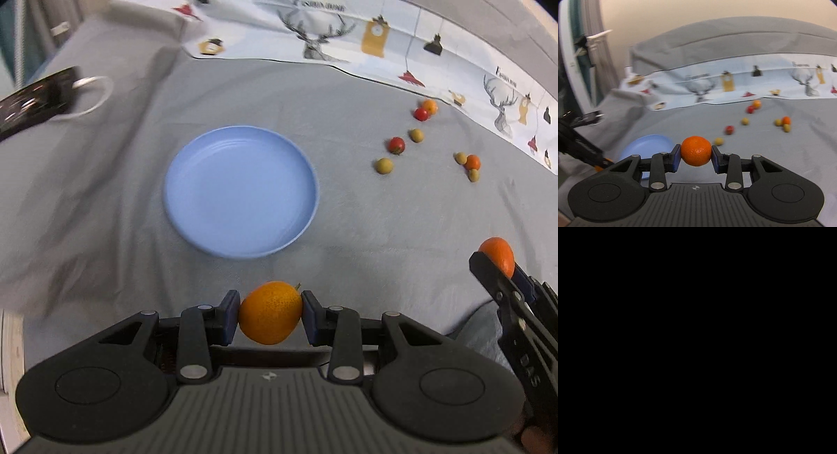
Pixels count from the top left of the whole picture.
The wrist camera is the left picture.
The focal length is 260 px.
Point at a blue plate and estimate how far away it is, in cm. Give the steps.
Position in the image: (195, 168)
Edges: (164, 192), (318, 192)
Size in pixels = 318 − 164 = 154 px
True size ≈ 19.3 cm
Depth = focal length × true size ÷ size in pixels = 260 × 19.3 ÷ 154 = 32.6 cm
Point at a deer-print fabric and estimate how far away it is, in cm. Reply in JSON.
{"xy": [384, 46], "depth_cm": 47.2}
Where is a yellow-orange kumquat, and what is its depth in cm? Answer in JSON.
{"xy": [271, 313], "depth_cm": 12.5}
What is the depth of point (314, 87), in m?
0.430
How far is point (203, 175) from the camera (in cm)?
32.9
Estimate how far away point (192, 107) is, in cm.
37.8
